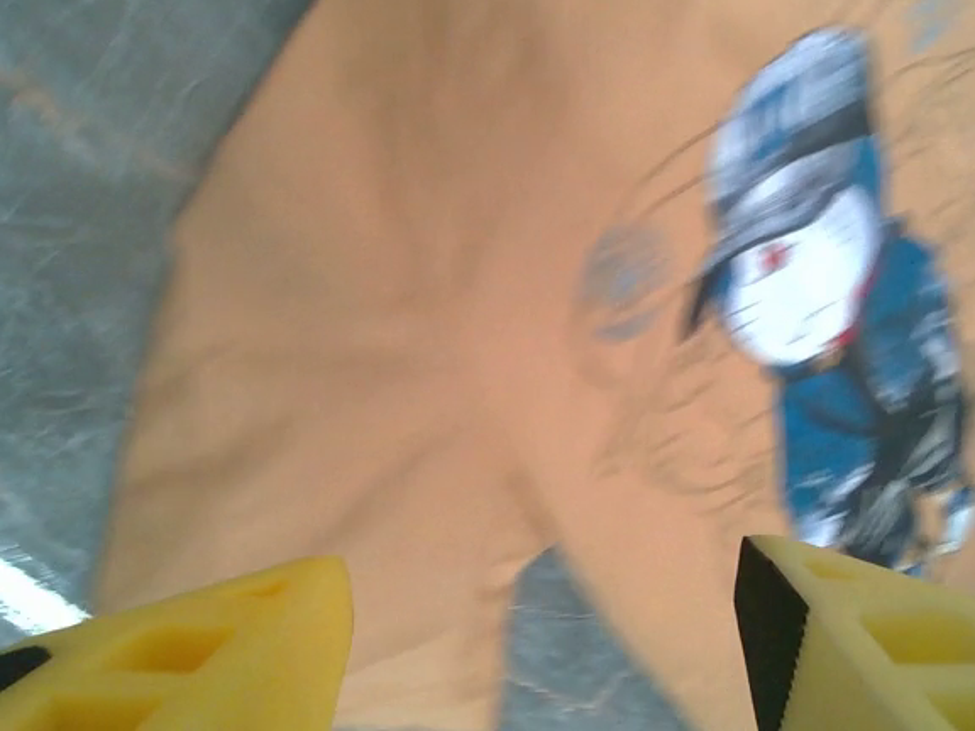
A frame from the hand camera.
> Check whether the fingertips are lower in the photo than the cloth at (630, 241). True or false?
True.
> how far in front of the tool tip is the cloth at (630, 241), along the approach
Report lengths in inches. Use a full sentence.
Projected onto the approach axis, the distance from the fingertips to the cloth at (630, 241) comes to 7.4 in.
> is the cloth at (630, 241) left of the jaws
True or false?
False.
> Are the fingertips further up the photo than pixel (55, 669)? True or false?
True.
